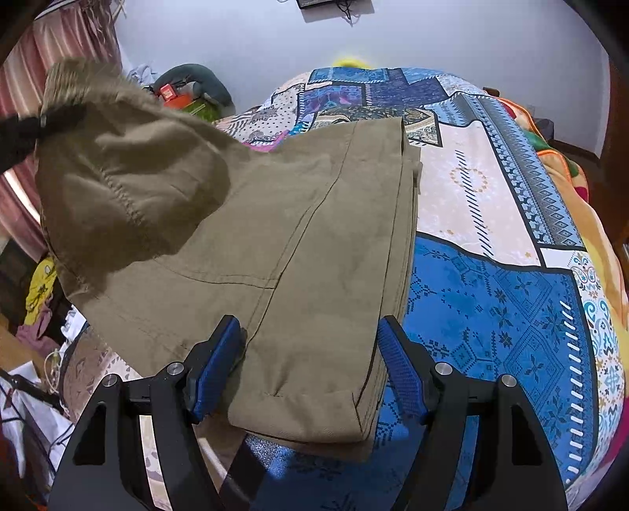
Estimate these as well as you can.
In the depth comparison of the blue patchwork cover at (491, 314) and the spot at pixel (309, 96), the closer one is the blue patchwork cover at (491, 314).
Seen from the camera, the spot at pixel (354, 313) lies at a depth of 12.5 cm.
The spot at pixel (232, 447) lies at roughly 8.5 cm from the camera.
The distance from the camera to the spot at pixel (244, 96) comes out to 140.1 cm.
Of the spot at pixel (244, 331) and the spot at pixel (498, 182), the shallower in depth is the spot at pixel (244, 331).
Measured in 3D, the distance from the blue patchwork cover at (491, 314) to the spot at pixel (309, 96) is 70.5 cm.
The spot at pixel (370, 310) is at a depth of 12.5 cm.
